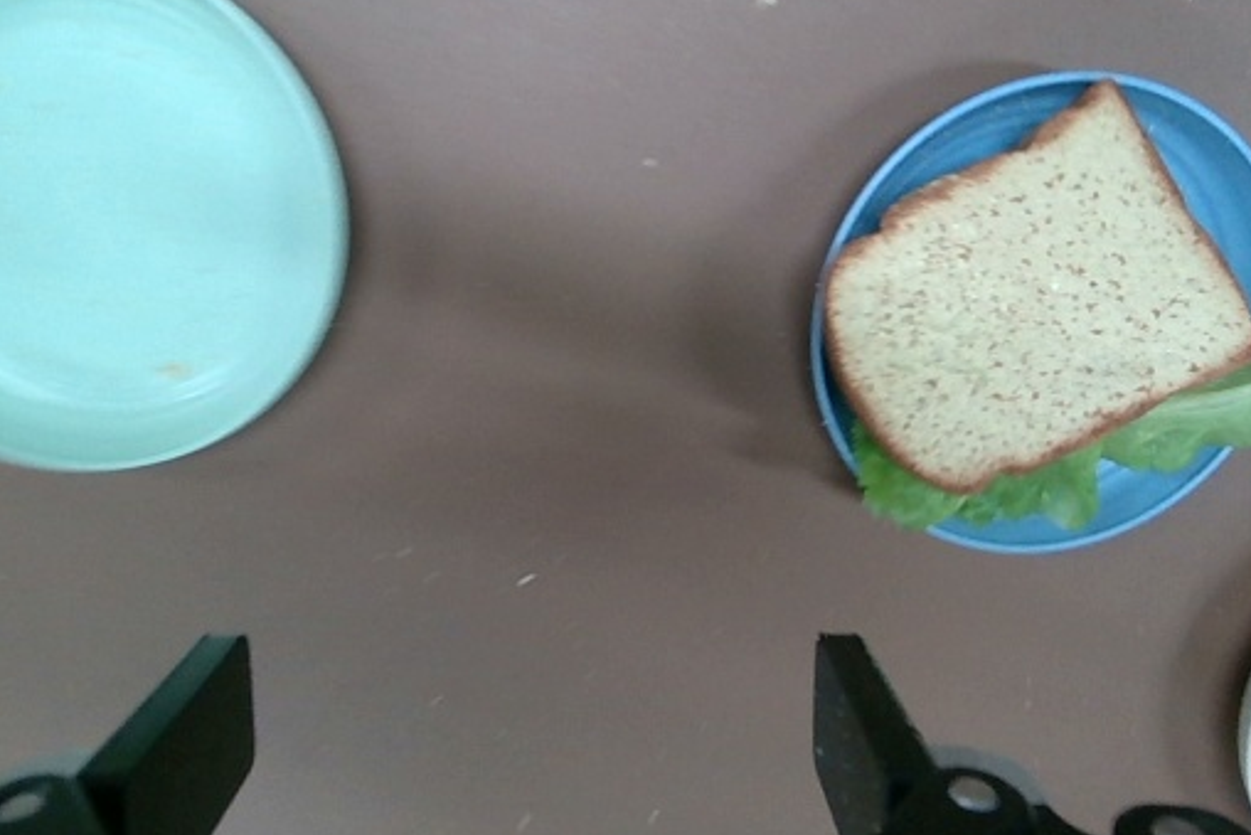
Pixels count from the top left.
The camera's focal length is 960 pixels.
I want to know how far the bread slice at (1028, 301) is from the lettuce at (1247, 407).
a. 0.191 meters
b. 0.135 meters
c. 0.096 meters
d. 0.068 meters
c. 0.096 meters
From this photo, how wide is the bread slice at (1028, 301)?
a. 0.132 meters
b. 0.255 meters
a. 0.132 meters
